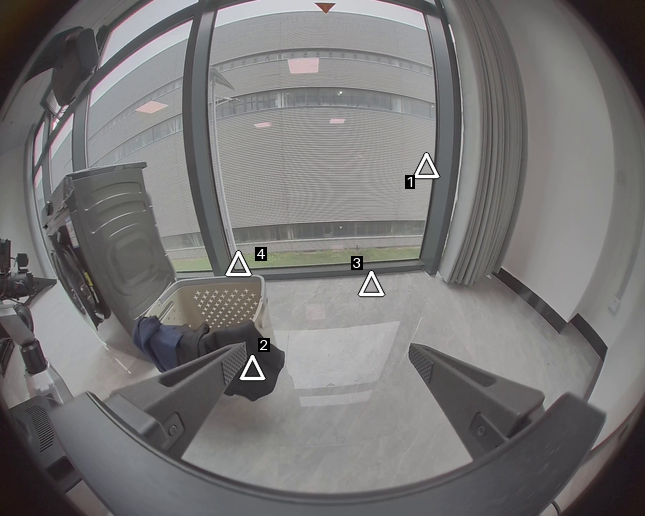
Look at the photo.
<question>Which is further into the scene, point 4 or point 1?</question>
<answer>point 4</answer>
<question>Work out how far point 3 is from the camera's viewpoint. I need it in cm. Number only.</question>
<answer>110.6</answer>
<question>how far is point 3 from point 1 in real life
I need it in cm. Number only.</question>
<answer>86.3</answer>
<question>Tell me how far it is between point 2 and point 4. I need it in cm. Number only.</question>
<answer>96.2</answer>
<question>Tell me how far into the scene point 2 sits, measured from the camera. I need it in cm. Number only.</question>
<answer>35.6</answer>
